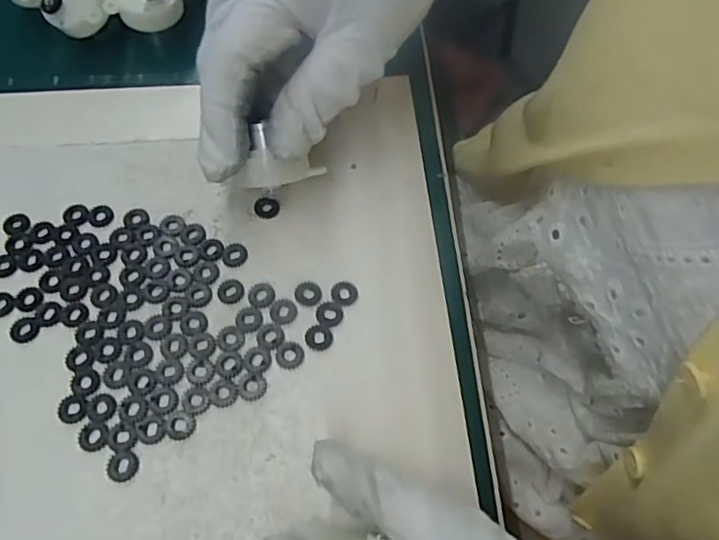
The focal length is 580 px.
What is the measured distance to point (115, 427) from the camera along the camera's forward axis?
208 mm

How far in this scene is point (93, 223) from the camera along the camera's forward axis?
0.813 ft

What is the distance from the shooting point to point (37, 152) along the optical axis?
0.266 m

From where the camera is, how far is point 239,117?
221 mm

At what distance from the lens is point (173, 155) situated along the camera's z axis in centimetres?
26.6

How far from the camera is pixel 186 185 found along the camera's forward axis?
0.847 feet

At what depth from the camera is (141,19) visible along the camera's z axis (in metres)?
0.281

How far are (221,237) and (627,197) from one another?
160 millimetres

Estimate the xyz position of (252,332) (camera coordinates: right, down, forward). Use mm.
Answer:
(-42, 24, 227)

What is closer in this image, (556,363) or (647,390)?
(647,390)

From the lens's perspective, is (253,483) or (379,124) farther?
(379,124)

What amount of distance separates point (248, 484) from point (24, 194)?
0.541 feet

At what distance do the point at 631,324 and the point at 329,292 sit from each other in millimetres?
118

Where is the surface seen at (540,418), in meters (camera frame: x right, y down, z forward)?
(0.099, 0.081, 0.325)

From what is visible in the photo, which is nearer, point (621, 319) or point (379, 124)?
point (621, 319)

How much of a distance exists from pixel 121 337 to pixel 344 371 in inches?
3.44

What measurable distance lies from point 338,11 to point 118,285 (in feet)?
0.452

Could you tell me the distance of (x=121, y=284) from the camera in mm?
235

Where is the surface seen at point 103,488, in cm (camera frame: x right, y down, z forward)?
(-8.8, 7.5, 19.9)

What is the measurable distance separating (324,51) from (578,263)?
134mm

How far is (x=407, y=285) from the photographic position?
24.0cm

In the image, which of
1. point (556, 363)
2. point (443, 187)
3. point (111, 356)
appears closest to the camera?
point (111, 356)

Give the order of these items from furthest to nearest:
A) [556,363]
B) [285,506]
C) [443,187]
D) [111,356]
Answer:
[556,363], [443,187], [111,356], [285,506]
